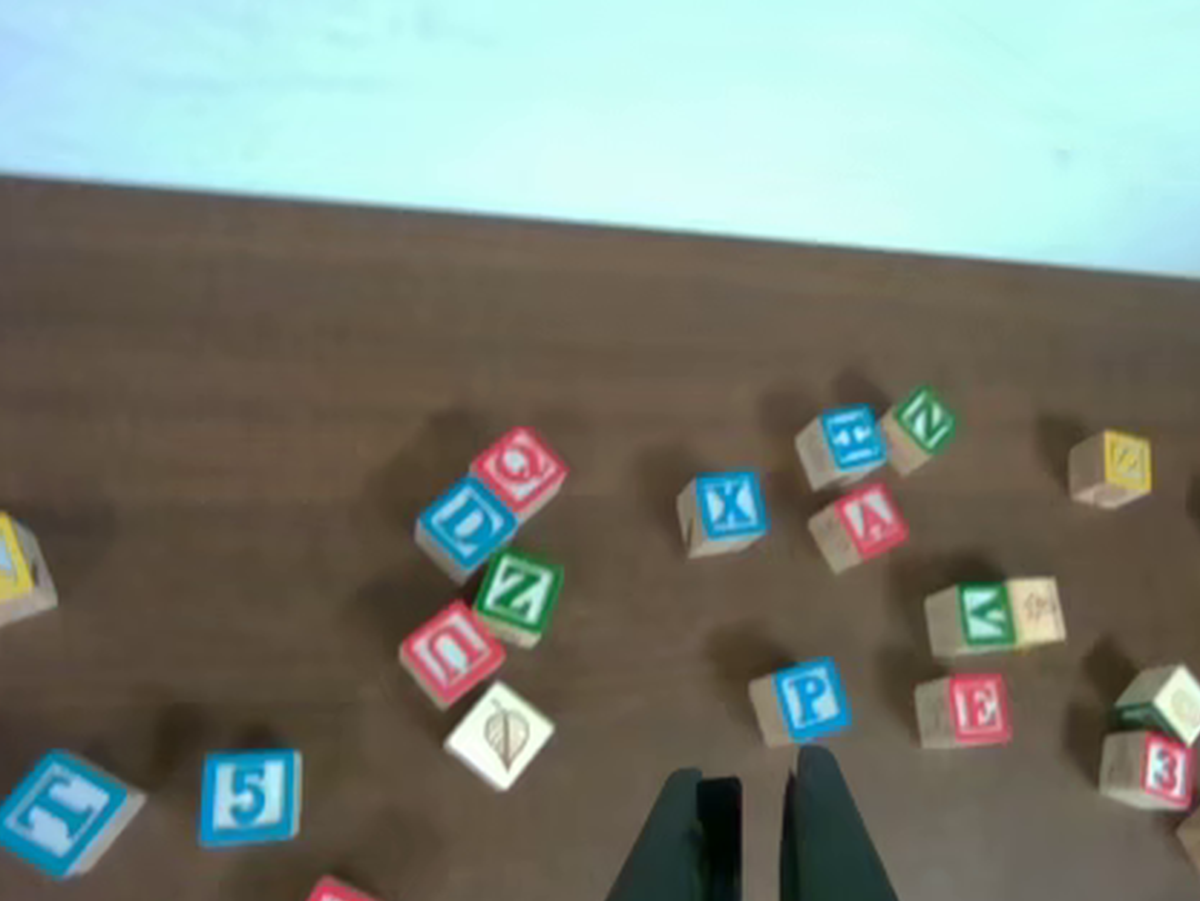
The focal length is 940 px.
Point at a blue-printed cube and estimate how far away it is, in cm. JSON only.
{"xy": [248, 781], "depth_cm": 33.4}
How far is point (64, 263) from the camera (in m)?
0.401
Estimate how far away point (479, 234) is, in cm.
46.9
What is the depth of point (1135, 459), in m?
0.518
